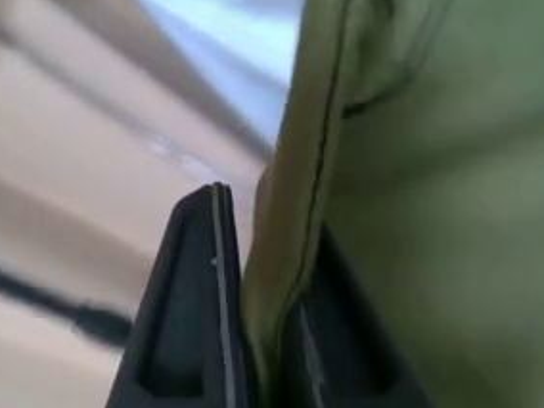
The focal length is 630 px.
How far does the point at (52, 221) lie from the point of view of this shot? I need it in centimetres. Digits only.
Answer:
71.6
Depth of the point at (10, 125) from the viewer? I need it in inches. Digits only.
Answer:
24.2
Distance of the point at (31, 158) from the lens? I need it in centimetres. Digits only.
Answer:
65.3
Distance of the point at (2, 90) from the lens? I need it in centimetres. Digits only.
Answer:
58.4
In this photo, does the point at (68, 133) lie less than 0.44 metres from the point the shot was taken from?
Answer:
No.
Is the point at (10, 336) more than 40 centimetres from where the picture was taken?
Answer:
Yes.
